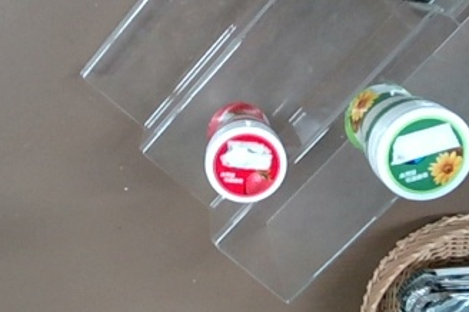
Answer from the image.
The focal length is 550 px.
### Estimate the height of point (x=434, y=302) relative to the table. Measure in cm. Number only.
8.9

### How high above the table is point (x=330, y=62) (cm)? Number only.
8.4

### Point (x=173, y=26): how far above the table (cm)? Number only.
0.0

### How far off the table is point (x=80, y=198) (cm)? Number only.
0.0

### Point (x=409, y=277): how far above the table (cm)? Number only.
5.7

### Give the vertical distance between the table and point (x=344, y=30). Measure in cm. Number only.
7.4

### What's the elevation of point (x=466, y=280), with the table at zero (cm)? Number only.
7.4

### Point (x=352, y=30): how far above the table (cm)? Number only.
7.3

